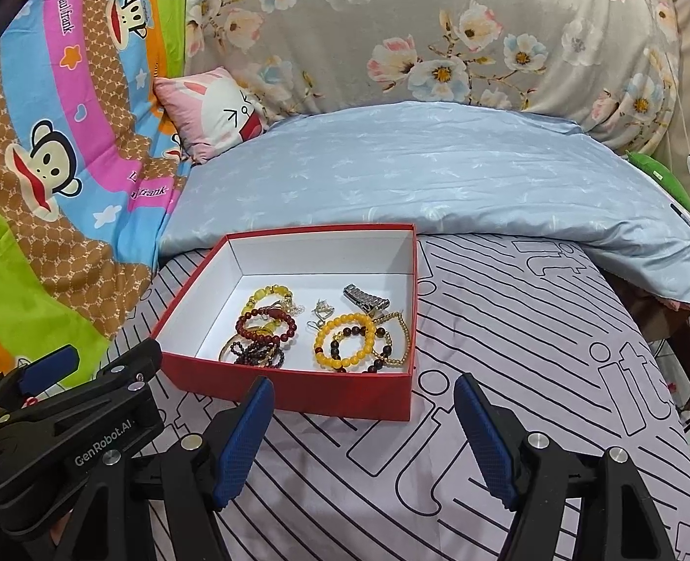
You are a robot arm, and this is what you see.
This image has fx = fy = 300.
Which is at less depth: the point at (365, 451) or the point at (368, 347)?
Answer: point at (365, 451)
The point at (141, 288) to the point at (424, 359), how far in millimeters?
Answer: 444
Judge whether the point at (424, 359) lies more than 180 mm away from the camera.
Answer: Yes
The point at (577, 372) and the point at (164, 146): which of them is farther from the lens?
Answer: point at (164, 146)
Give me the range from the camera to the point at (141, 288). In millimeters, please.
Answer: 420
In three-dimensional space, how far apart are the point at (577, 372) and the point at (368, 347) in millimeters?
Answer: 196
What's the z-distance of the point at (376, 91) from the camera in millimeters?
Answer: 949
